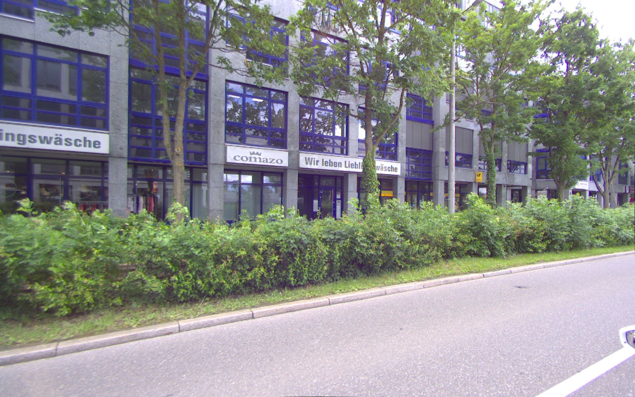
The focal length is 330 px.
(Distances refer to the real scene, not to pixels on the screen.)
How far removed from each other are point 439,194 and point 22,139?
21.4 metres

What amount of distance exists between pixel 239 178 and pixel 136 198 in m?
5.03

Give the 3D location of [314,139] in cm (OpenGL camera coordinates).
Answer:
(-27, 315, -1729)

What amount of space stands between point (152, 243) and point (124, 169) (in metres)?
9.84

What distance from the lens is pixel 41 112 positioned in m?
11.5

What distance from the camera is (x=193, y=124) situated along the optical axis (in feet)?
47.7

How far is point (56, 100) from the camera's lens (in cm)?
1170

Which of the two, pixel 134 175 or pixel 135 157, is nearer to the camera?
pixel 135 157

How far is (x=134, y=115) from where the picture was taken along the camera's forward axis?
1339cm

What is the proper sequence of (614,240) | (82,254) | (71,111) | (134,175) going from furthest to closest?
(134,175) > (614,240) > (71,111) > (82,254)

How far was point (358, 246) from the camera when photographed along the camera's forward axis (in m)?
6.20

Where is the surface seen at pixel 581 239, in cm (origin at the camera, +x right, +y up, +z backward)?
(867, -121, -1079)

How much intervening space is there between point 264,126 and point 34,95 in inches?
334

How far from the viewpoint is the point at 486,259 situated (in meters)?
8.02

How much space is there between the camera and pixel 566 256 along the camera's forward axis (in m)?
9.24

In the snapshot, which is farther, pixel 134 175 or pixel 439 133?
pixel 439 133

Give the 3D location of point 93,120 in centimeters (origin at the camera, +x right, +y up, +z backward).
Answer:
(-851, 291, -1225)

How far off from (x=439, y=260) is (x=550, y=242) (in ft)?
17.1

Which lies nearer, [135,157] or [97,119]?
[97,119]

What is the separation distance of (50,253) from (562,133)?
24279mm

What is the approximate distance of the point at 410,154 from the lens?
21557 millimetres

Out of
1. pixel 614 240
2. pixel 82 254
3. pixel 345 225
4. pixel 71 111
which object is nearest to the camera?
pixel 82 254

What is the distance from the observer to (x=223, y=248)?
4.92 metres
